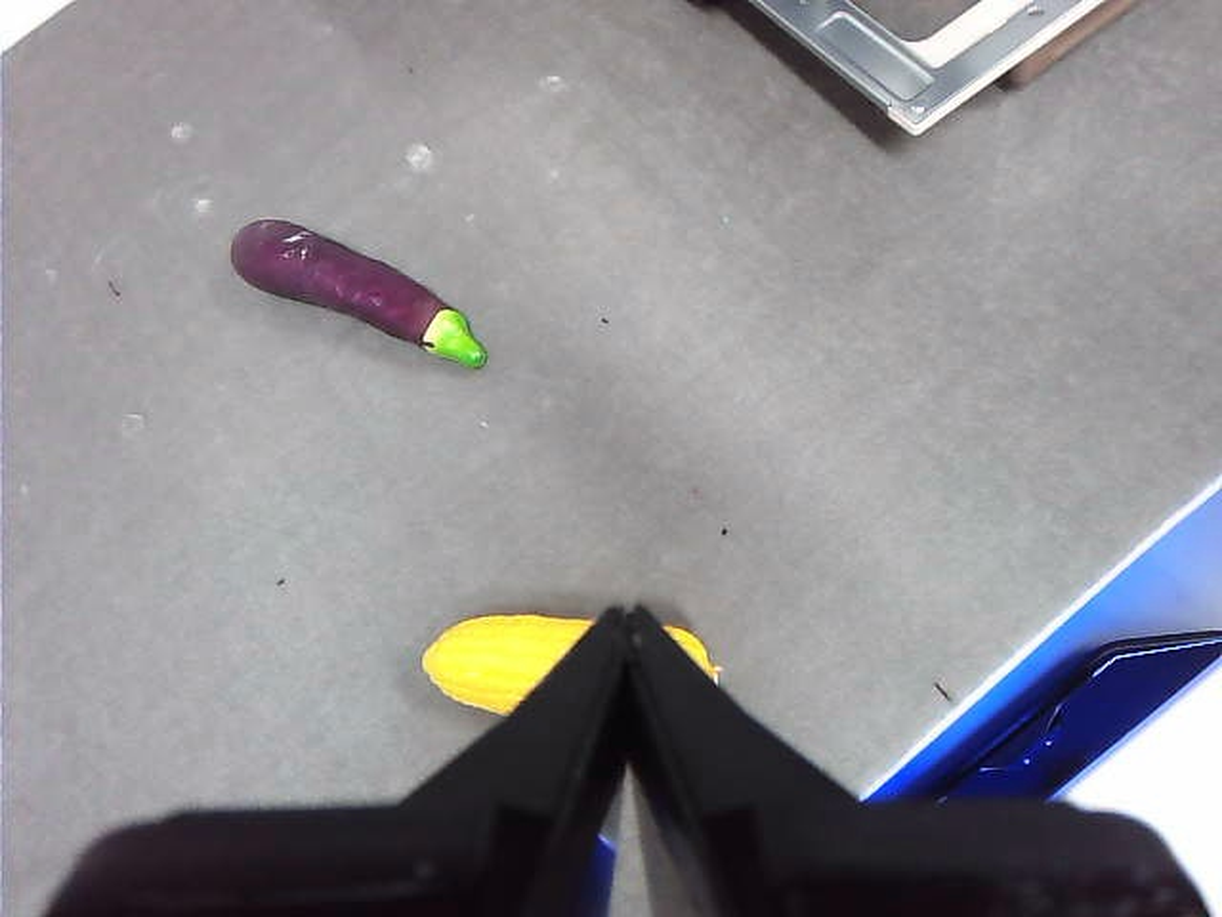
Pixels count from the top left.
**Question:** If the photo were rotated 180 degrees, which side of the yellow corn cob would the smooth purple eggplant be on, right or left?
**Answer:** Right

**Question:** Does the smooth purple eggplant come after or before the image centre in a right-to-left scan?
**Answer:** After

